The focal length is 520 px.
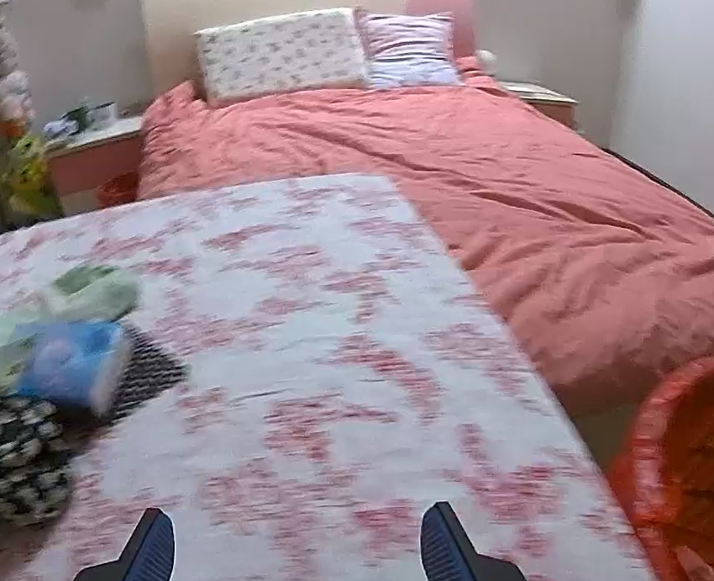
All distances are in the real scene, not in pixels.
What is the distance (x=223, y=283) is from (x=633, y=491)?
27.1 cm

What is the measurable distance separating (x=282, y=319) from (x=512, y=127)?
5.164 feet

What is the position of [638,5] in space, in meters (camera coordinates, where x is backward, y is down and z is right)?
(-2.365, -1.727, 1.649)

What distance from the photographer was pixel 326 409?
0.240 metres

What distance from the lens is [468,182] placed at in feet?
3.972

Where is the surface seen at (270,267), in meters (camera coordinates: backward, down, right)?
(-0.350, -0.016, -0.058)

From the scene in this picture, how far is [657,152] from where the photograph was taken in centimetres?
257.5

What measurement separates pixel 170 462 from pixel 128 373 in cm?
6.9

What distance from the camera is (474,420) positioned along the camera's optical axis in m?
0.234

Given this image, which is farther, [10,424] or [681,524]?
[681,524]

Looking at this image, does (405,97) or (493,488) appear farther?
(405,97)

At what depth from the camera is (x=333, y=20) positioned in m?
1.993

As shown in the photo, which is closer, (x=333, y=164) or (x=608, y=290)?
(x=608, y=290)

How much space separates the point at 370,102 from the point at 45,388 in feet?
5.980

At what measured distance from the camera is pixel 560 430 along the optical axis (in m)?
0.229

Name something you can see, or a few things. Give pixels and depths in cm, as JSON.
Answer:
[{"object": "nightstand", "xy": [86, 150], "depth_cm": 179.5}, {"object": "table", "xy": [343, 412], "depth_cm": 23.9}, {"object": "salmon cover", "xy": [511, 218], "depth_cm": 104.3}]

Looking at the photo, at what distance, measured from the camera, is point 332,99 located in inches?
74.32

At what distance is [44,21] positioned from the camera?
173.3cm
